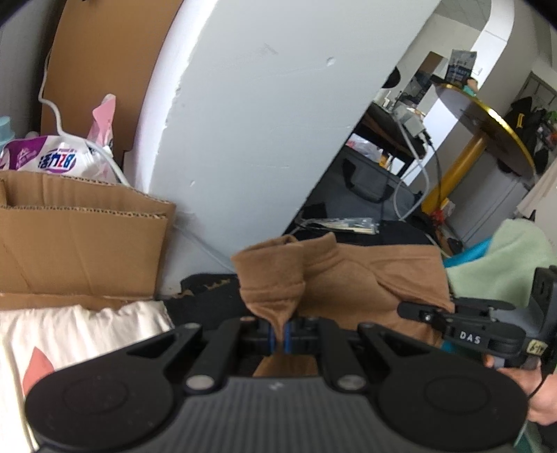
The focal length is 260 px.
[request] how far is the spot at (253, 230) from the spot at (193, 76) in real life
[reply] The 3D distance between the spot at (193, 76) and the spot at (253, 230) comes to 25.4 centimeters.
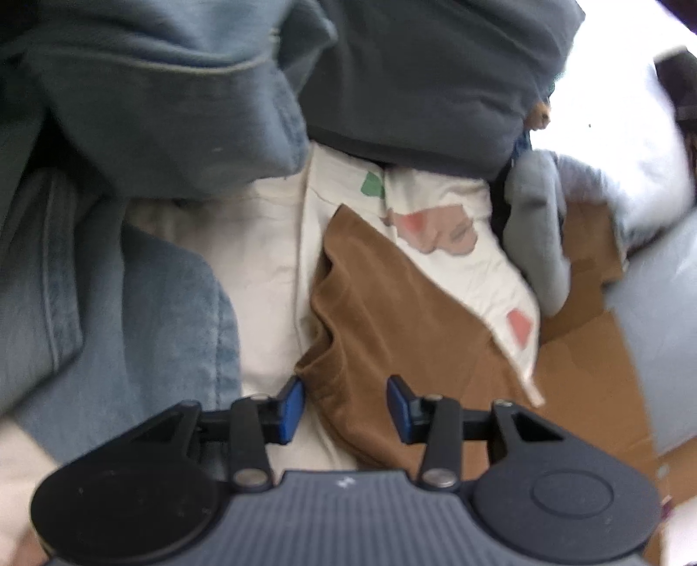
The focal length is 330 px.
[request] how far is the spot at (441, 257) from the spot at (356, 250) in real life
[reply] The 3D distance between the spot at (356, 250) and the spot at (441, 257) comes to 15.9 centimeters.
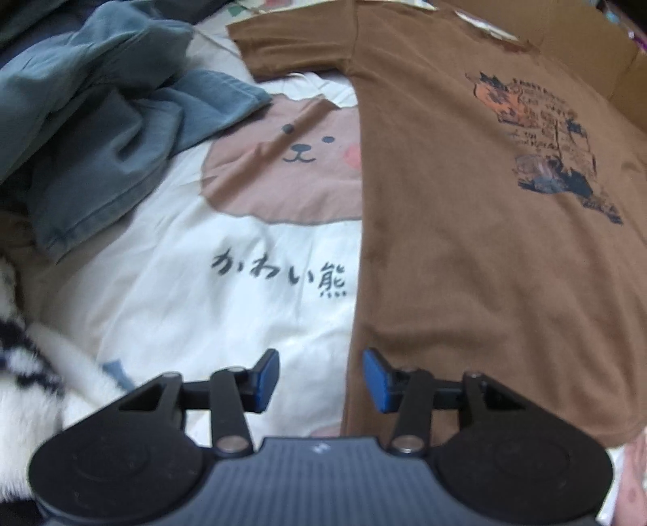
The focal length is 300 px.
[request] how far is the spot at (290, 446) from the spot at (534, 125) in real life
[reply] The 3D distance between the spot at (534, 125) and the spot at (290, 446) comes to 43.2 centimeters.
